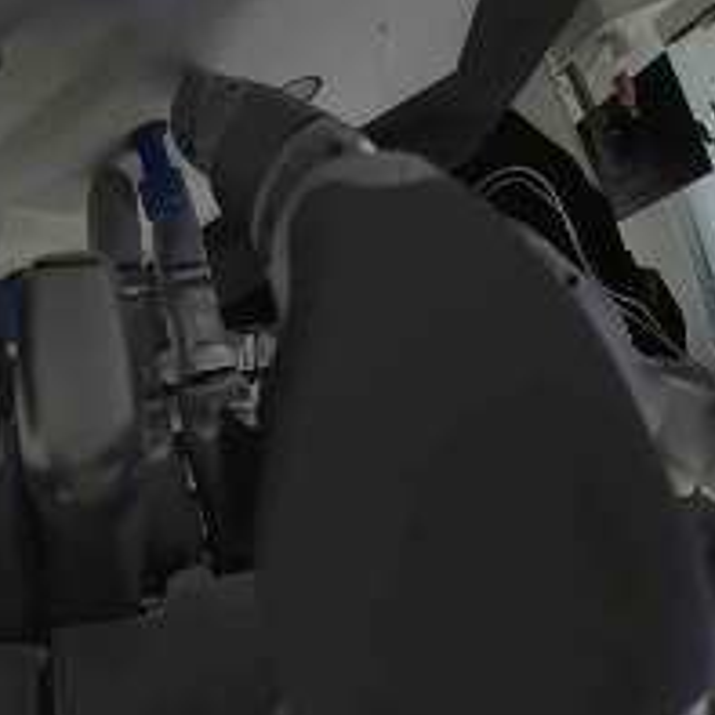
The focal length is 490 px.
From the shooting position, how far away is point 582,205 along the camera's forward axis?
1.31 m

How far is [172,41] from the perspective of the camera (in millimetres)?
92

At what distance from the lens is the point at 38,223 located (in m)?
0.13

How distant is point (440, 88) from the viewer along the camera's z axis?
26.2 cm

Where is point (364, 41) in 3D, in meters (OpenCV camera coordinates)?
(0.004, -0.079, 0.140)

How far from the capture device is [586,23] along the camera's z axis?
1.21 m

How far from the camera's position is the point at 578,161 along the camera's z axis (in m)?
1.35

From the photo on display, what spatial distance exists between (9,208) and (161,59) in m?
0.06

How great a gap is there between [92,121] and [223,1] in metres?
0.04

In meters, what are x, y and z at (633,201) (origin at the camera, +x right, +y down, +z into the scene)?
(0.980, -0.408, 1.546)

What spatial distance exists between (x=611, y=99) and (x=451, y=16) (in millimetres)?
1630

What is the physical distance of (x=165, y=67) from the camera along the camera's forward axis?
97mm

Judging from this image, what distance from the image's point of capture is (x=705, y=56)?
220.1 centimetres

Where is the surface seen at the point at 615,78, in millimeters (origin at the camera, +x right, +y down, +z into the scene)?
(859, -693, 1370)

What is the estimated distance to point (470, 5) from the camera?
17.2cm

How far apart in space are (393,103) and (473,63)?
0.174 ft
